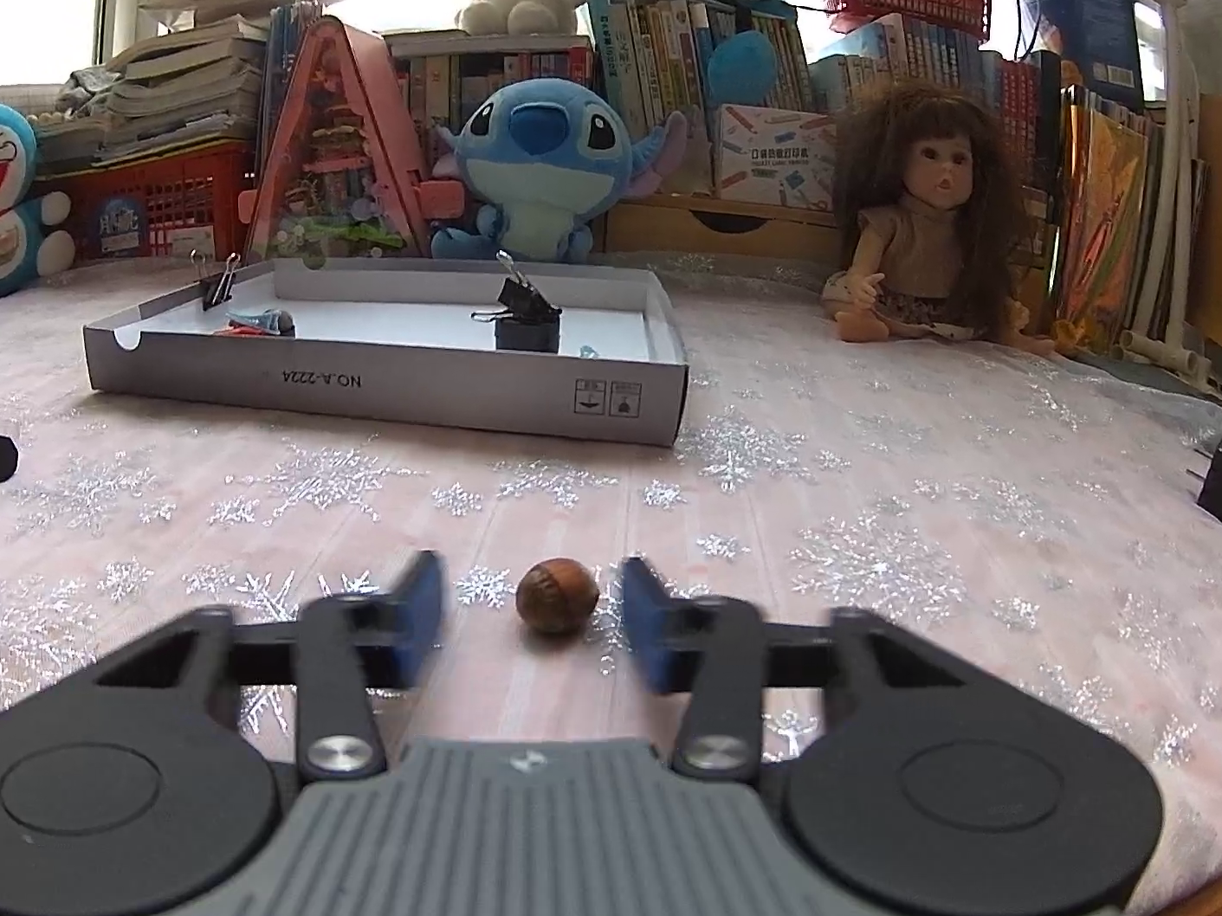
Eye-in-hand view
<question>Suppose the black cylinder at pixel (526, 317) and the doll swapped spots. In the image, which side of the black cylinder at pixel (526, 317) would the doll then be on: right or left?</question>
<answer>left</answer>
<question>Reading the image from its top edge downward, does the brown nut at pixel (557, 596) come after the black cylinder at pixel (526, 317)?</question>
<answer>yes</answer>
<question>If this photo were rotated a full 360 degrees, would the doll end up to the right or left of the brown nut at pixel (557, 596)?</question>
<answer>right</answer>
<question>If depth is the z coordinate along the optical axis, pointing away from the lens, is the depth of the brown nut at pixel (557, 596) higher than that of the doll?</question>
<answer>no</answer>
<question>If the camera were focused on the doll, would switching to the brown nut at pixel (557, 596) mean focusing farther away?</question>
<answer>no</answer>
